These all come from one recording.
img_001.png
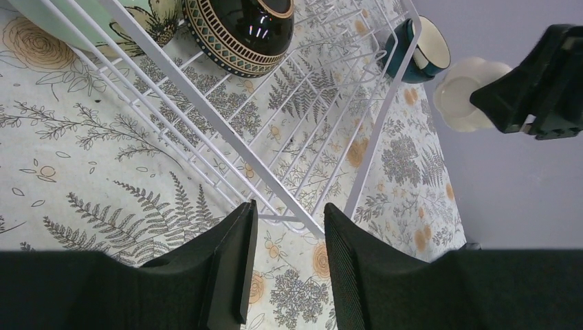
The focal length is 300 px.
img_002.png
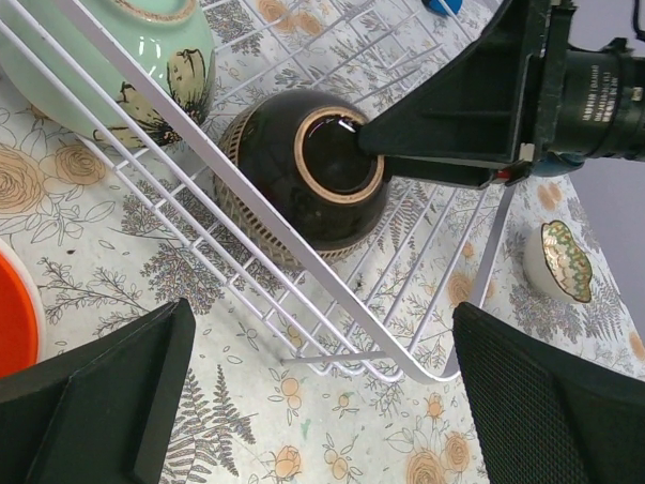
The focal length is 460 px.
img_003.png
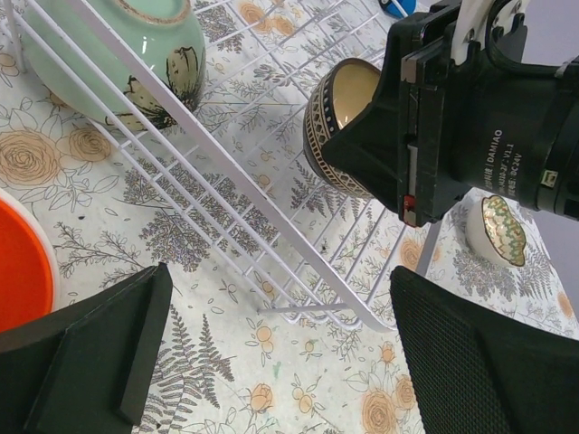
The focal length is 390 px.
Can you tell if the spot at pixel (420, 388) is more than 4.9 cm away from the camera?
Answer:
Yes
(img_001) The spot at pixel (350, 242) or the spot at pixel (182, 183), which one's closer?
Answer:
The spot at pixel (350, 242)
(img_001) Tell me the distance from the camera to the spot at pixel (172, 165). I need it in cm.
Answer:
25 cm
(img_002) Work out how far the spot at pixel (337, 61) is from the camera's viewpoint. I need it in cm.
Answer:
46 cm
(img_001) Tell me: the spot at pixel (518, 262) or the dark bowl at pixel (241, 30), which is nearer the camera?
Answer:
The spot at pixel (518, 262)
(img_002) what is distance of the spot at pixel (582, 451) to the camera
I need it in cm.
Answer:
7 cm
